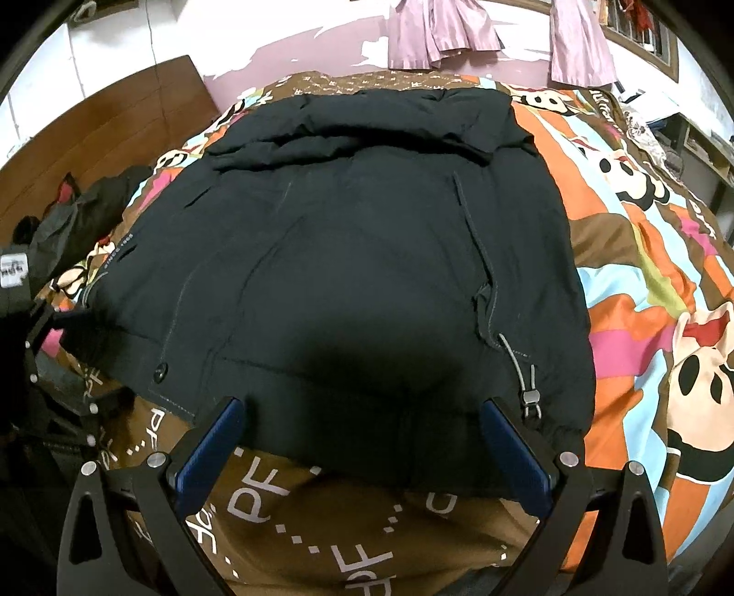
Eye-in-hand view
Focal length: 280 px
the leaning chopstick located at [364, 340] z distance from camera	Not visible.
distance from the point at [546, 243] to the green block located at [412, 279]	Not in view.
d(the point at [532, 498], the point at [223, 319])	16 cm.
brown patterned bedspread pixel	[320, 527]
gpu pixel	No gpu in this image.
